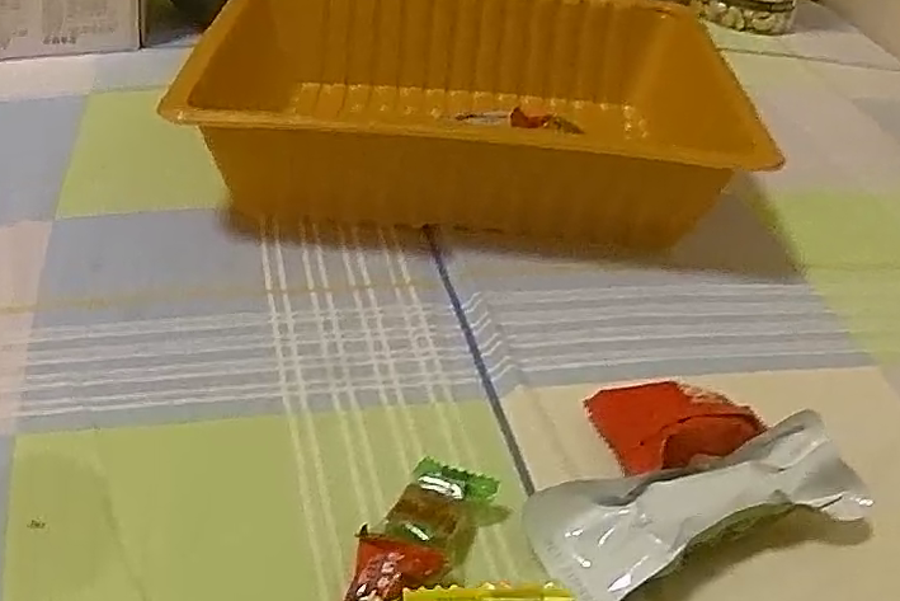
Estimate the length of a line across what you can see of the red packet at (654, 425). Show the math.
Real size ≈ 5.5 cm
Endpoints: (599, 434), (753, 411)
Apparent size = √((753 - 599)² + (434 - 411)²) = 156 px
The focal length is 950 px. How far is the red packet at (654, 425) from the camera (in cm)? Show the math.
Depth = focal length × real size / apparent size = 950 × 5.5 / 156 = 33.5 cm
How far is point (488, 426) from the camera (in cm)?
35.0
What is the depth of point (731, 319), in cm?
41.5
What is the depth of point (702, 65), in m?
0.48
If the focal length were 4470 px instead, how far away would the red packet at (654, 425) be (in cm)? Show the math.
Depth = focal length × real size / apparent size = 4470 × 5.5 / 156 = 157.6 cm
